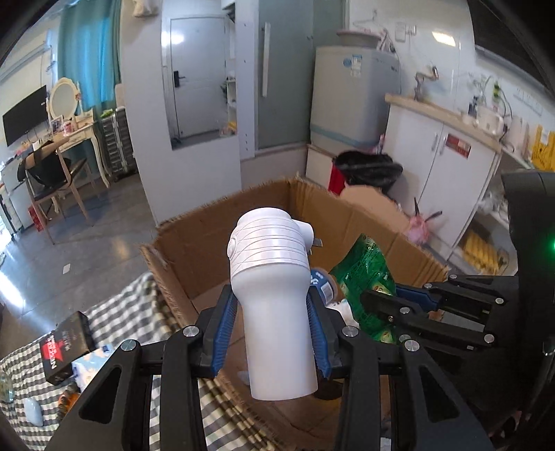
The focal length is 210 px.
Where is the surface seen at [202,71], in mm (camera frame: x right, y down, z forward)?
(-963, -2374, 2250)

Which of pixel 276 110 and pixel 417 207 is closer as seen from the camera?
pixel 417 207

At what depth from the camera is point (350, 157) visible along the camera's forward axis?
3.483 feet

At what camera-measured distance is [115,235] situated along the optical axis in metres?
1.168

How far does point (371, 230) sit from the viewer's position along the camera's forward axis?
263 millimetres

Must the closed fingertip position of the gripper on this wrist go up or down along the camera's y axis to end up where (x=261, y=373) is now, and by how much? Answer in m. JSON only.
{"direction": "down", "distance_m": 0.026}

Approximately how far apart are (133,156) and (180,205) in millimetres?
1181

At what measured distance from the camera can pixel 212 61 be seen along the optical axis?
221.4cm

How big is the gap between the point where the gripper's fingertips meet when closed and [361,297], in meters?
0.075

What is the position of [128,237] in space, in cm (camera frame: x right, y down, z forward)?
(-90.6, -0.2, 115.5)

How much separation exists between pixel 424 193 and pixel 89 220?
2.288 meters

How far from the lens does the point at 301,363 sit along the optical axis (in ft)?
0.270

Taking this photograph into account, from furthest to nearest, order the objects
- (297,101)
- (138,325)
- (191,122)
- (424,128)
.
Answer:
(191,122), (297,101), (424,128), (138,325)

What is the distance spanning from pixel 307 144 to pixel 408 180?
81.3cm

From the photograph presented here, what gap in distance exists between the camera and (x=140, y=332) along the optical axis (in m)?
0.212

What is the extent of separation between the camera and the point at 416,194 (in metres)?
1.048

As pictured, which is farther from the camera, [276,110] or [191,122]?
[191,122]

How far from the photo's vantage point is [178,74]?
211.8 centimetres

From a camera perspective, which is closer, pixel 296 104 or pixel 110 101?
pixel 296 104

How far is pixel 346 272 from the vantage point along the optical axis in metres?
0.170

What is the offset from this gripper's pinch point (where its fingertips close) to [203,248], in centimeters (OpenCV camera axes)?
(-9.3, -2.0, 16.4)

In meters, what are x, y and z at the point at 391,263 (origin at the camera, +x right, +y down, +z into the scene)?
(0.165, 0.035, 0.254)

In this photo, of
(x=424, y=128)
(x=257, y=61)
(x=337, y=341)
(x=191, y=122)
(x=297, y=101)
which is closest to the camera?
(x=337, y=341)

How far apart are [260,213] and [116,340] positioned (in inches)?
10.90

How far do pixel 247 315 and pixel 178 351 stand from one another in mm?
42

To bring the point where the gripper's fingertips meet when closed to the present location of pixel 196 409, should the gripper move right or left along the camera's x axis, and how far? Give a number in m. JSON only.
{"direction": "left", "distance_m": 0.021}

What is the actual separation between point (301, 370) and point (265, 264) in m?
0.052
